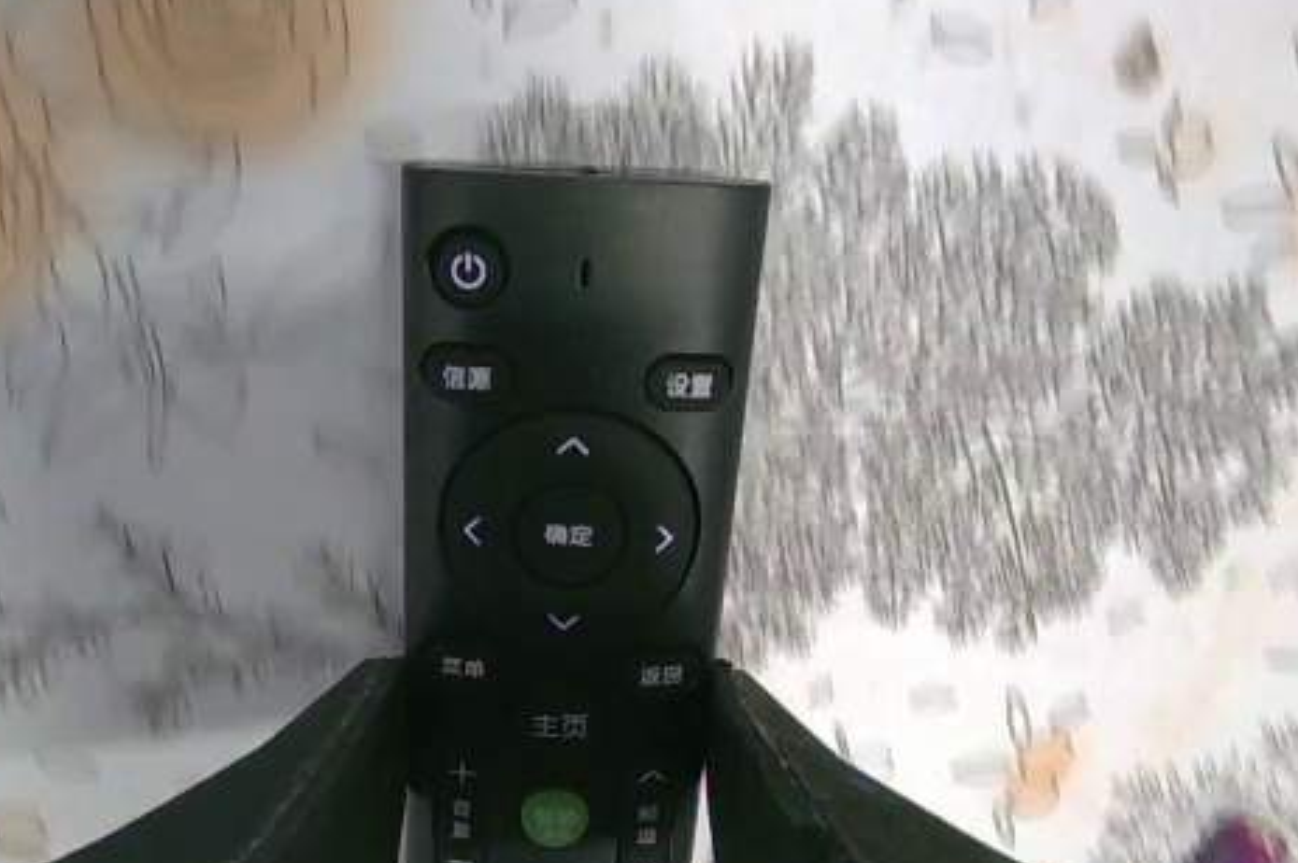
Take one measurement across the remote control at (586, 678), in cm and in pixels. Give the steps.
Physical size ≈ 3.6 cm
Edge pixels: (416, 678), (707, 678)
Apparent size = 707 - 416 = 291 px
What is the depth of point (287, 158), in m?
0.121
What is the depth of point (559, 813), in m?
0.143
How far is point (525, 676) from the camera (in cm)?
13.5
